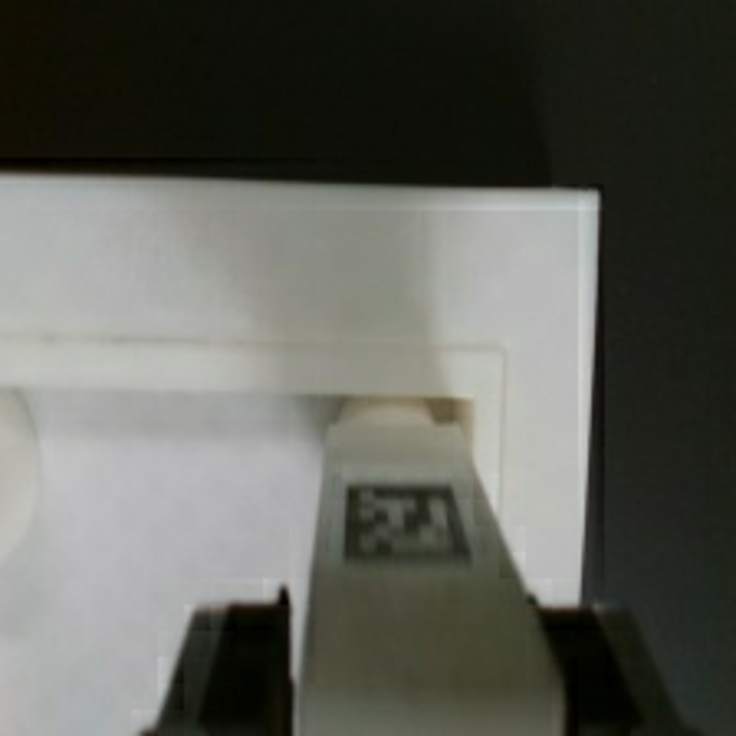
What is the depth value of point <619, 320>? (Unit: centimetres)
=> 14.7 cm
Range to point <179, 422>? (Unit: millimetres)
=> 144 mm
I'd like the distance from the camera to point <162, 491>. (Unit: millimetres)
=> 146 mm
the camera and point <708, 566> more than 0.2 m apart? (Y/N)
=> N
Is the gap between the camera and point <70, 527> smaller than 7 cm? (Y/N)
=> N
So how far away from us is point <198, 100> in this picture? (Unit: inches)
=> 5.4 in
